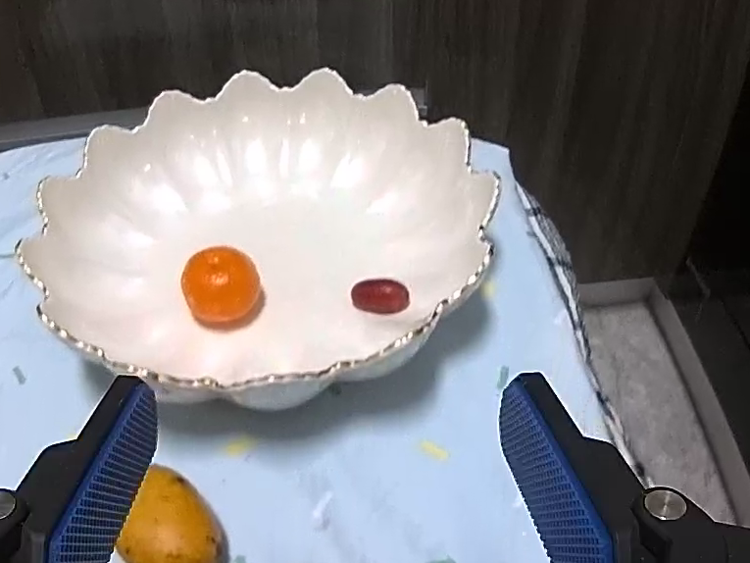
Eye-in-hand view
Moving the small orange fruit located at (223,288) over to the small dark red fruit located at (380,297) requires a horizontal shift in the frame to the right.
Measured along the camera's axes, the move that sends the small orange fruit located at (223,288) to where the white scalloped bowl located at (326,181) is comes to 58 mm right, 67 mm up and 108 mm forward.
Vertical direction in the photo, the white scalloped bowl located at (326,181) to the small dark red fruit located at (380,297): down.
